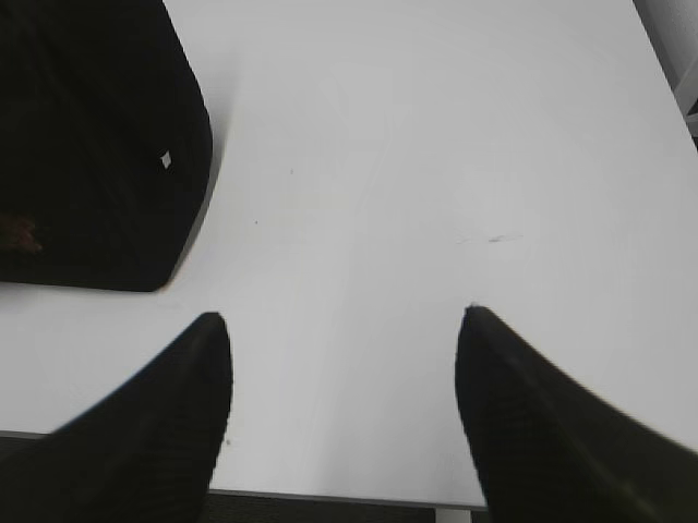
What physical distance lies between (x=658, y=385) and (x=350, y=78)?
1.156 feet

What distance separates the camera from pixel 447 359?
35.5 cm

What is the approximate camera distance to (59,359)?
361 millimetres

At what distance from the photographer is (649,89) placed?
488 millimetres

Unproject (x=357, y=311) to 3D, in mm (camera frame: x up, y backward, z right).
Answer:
(-49, -375, 4)

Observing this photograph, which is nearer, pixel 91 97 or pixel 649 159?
pixel 91 97

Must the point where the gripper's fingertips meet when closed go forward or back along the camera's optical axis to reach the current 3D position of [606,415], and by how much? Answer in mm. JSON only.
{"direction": "back", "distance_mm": 43}

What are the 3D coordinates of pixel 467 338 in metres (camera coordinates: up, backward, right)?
(-0.020, -0.111, 0.024)

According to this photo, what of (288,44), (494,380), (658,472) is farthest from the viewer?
(288,44)

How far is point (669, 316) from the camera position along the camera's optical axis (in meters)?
0.368

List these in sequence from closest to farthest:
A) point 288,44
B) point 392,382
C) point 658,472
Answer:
point 658,472 < point 392,382 < point 288,44

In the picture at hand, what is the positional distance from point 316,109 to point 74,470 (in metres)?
0.444

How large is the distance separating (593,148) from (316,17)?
0.990ft

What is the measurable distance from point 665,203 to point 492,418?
1.288ft

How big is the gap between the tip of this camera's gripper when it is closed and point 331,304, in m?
0.258

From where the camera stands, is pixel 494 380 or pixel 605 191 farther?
pixel 605 191

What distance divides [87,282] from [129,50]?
16.9 centimetres

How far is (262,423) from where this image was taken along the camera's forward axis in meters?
0.335

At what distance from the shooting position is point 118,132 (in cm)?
30.9

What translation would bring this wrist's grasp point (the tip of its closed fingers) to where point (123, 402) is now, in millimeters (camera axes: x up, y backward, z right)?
(1, 40, -33)

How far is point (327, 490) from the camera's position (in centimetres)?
31.4

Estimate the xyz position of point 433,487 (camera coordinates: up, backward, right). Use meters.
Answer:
(-0.143, -0.314, 0.048)

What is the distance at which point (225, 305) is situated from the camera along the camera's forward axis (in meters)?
0.379

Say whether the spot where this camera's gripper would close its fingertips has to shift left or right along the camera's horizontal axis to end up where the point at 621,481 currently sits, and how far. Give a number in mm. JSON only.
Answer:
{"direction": "right", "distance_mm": 32}

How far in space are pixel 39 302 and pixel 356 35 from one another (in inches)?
14.61

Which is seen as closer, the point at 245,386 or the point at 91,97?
the point at 91,97

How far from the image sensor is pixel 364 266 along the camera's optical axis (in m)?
0.395
